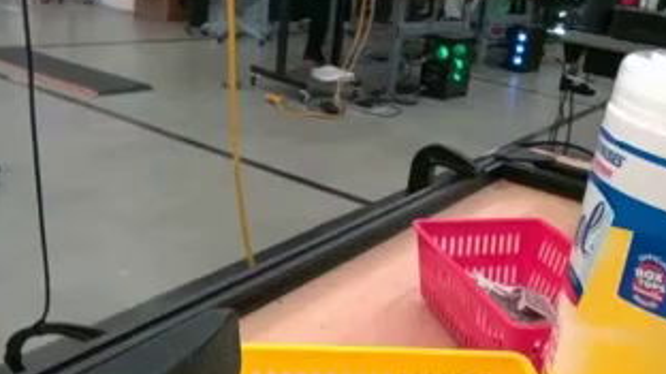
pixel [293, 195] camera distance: 2.49 m.
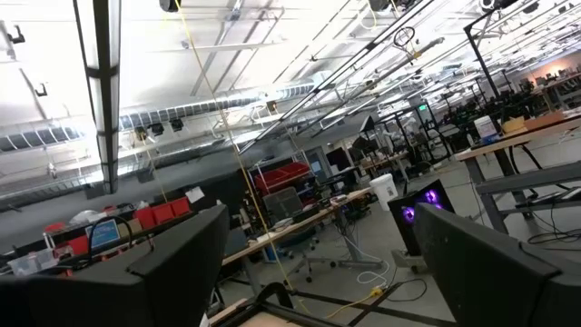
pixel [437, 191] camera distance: 2.38 m.
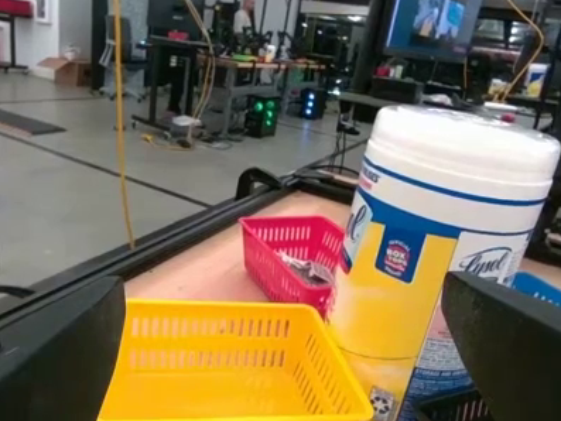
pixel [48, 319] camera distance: 0.08 m.
